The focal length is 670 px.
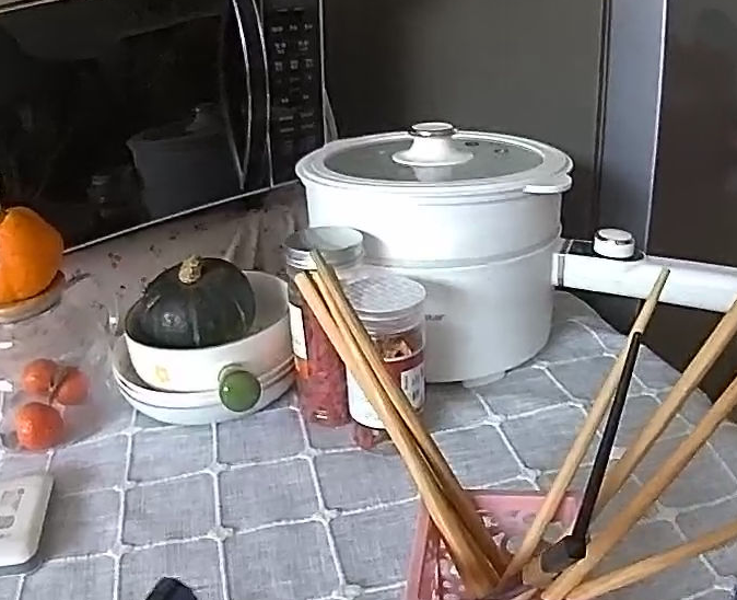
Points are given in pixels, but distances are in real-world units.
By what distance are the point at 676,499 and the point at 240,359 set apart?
33.4 centimetres

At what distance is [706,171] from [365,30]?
50.1cm

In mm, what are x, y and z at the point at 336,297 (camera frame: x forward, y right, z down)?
(284, -14, -1)

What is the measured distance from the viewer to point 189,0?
0.606 m

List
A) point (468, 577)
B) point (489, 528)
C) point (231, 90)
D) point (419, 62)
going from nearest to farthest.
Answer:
point (468, 577) < point (489, 528) < point (231, 90) < point (419, 62)

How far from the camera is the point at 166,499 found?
17.77 inches

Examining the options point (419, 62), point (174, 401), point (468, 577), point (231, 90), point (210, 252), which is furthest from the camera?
point (419, 62)

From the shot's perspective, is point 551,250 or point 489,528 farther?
point 551,250

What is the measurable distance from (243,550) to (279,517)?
3.7 centimetres

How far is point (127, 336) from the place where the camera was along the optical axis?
0.532m

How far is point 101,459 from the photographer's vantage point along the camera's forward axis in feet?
1.641

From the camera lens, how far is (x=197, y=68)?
64.0 cm

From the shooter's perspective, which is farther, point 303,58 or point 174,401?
point 303,58

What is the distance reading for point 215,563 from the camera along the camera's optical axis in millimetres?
394

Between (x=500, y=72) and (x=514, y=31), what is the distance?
56mm

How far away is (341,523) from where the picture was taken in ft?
1.386

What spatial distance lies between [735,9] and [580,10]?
0.217 metres

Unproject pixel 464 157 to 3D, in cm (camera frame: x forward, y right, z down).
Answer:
(55.9, 7.8, -12.2)

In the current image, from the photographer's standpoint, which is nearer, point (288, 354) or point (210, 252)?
point (288, 354)

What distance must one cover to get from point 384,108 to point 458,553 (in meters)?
0.756

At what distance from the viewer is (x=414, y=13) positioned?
0.834m

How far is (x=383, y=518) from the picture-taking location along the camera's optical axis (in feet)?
1.392

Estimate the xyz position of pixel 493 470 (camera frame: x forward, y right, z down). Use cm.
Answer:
(46.0, 8.8, 12.0)
